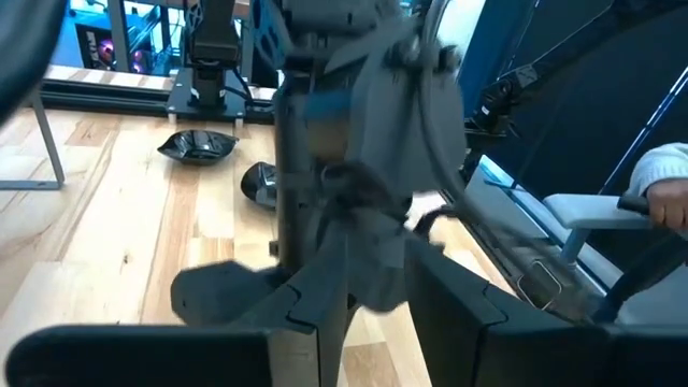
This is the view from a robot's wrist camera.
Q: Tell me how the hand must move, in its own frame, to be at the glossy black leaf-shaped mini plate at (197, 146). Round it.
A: left: 22 centimetres, down: 4 centimetres, forward: 38 centimetres
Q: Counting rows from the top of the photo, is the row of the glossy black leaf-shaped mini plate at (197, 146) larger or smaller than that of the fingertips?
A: smaller
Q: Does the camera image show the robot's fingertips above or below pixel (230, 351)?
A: above
